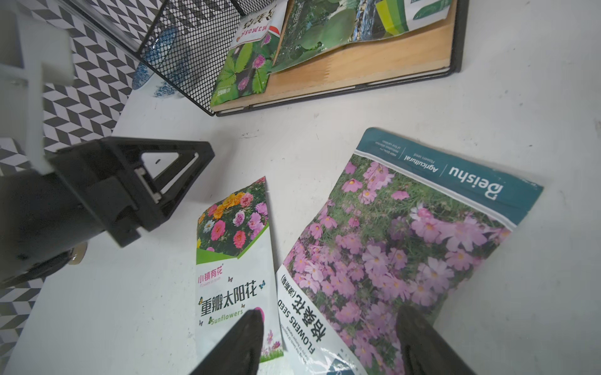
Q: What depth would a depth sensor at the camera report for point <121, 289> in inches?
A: Around 10.4 inches
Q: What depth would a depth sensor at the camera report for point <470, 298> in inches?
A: Around 4.3 inches
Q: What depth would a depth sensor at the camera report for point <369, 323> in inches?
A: Around 5.0 inches
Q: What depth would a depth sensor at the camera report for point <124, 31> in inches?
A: Around 22.5 inches
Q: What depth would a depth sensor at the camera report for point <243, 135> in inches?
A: Around 9.6 inches
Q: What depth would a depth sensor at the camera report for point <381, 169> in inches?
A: Around 6.1 inches
